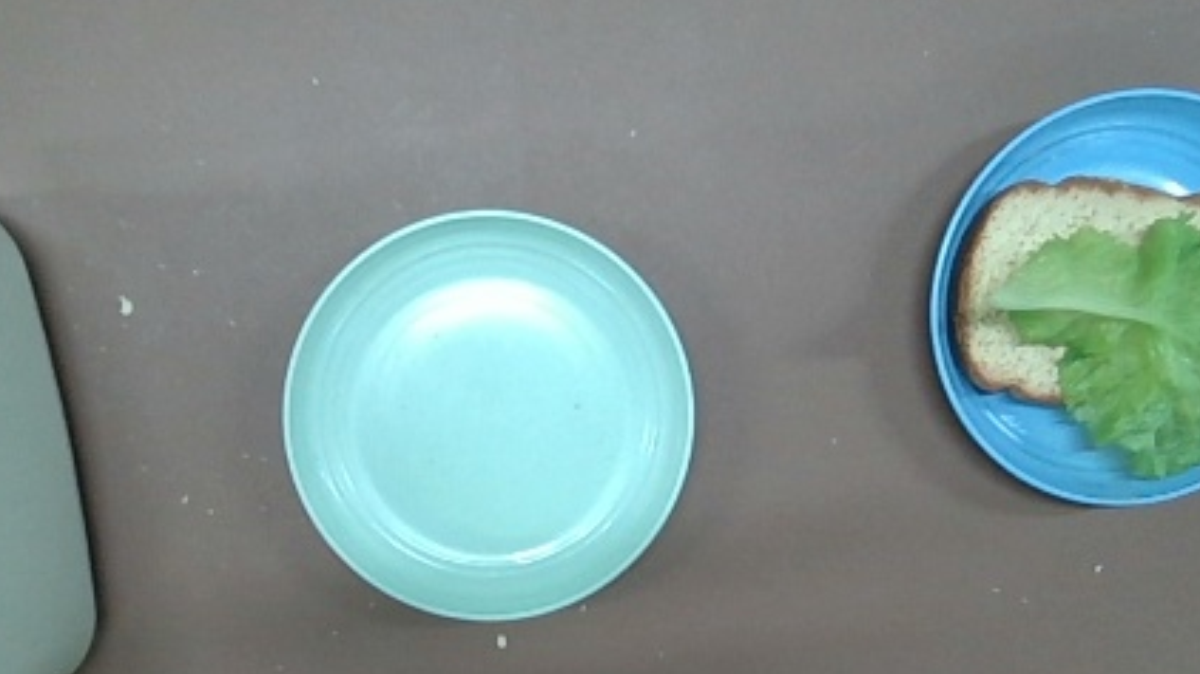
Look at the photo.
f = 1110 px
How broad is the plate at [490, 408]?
around 19.7 cm
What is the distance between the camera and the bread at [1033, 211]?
around 52.3 cm
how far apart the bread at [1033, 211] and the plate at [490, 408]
around 27.7 cm
